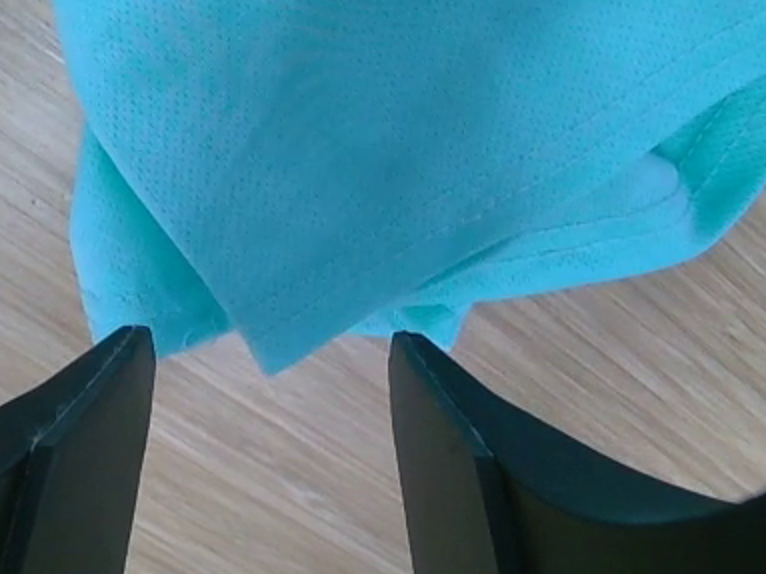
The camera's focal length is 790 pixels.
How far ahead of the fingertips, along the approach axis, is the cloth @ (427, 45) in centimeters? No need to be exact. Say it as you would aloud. Three centimetres
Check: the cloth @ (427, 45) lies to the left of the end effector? No
